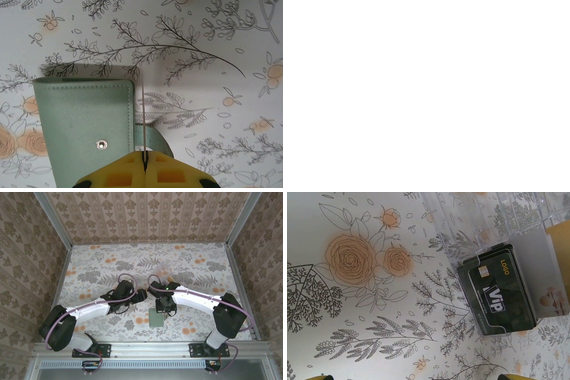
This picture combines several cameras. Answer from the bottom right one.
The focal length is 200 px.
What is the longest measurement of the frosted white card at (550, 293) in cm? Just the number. 9.3
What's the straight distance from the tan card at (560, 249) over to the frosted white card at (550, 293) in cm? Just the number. 4.3
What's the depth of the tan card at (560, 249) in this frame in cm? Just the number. 19.1
